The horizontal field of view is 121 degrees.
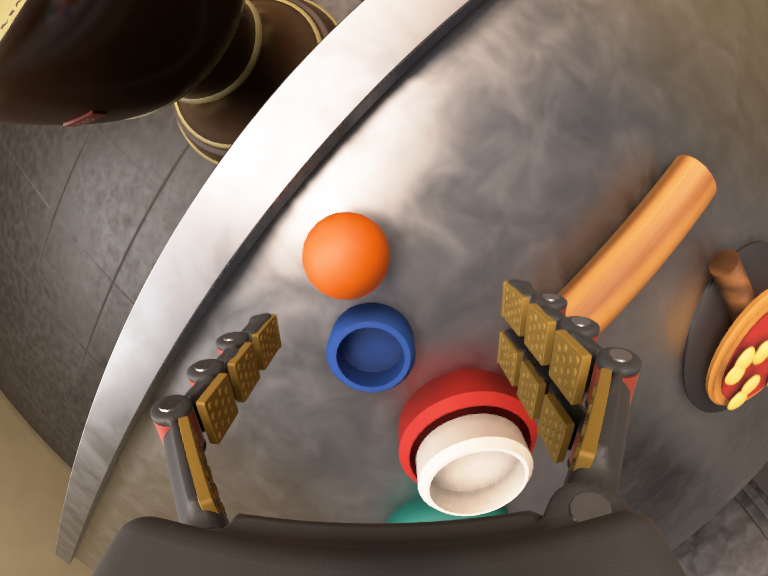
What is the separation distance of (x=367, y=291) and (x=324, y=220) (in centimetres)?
6.3

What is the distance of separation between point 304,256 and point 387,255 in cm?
6.2

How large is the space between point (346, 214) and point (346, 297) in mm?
62

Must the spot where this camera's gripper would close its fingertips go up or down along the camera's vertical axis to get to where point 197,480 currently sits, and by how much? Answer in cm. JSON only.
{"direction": "down", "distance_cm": 2.4}

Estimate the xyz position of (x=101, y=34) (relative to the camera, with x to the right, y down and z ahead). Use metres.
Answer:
(-0.244, -0.219, 0.189)

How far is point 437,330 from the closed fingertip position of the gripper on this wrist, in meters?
0.179

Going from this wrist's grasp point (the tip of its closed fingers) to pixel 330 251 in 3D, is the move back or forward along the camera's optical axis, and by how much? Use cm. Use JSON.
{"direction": "forward", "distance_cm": 8.3}

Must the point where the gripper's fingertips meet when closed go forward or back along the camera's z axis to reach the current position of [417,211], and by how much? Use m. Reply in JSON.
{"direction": "forward", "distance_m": 0.139}

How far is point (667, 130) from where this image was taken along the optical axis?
0.270 metres

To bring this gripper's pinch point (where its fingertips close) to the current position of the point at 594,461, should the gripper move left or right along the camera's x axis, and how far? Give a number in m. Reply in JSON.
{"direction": "right", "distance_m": 0.040}

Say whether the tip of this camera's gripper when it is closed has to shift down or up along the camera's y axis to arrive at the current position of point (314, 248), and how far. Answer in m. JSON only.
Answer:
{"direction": "up", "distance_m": 0.050}

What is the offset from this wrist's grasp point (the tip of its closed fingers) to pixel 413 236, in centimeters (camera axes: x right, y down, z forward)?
(2.3, -6.7, 14.5)

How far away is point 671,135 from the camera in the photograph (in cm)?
27.1

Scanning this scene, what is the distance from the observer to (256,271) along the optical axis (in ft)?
1.066

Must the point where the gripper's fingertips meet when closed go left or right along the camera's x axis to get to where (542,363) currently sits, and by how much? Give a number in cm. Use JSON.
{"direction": "right", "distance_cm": 5.6}

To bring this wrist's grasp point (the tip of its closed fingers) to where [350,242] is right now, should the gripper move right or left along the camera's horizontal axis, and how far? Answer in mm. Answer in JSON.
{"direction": "left", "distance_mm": 26}

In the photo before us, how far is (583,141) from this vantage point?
0.281m

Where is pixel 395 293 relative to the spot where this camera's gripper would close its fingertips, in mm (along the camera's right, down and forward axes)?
(8, -17, 161)

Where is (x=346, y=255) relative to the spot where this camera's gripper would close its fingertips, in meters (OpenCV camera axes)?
(-0.028, -0.045, 0.082)

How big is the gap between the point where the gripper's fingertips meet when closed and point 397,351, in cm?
17.5
